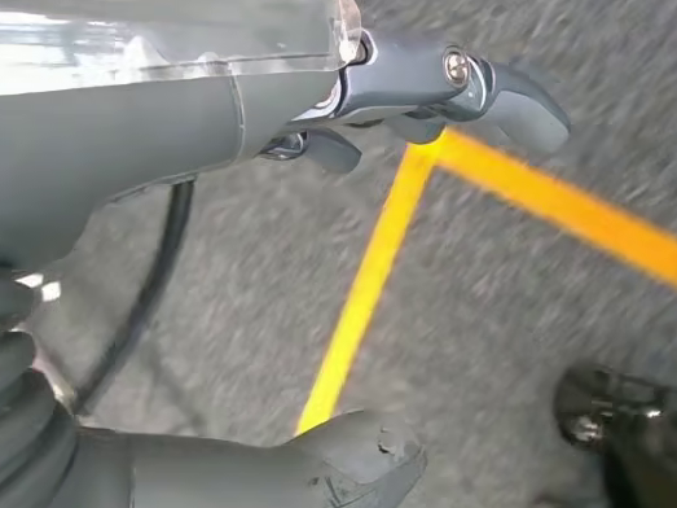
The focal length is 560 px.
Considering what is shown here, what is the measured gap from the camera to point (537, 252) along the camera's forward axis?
36.9 cm

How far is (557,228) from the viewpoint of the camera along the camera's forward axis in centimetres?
35.8

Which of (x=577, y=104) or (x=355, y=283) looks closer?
(x=577, y=104)

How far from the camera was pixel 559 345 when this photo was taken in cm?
36.3

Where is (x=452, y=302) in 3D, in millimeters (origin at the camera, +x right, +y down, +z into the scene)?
(87, 37, 419)

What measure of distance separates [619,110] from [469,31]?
124 millimetres

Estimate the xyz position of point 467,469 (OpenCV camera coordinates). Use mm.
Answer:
(101, 168, 420)

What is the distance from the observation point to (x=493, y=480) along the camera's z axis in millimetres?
406

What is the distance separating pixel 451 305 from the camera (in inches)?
16.53

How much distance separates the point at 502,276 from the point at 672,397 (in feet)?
0.439

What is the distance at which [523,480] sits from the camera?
1.274 feet

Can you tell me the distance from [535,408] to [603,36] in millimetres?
249

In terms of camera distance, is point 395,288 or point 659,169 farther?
point 395,288

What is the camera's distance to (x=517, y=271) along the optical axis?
14.96 inches

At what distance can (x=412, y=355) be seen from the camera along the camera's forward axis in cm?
44.7

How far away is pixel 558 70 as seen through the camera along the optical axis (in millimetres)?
350

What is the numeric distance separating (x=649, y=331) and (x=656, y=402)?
1.70 inches

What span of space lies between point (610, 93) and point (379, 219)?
198mm

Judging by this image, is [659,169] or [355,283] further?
[355,283]

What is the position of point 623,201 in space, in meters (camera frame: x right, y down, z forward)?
(0.176, -0.033, 0.327)
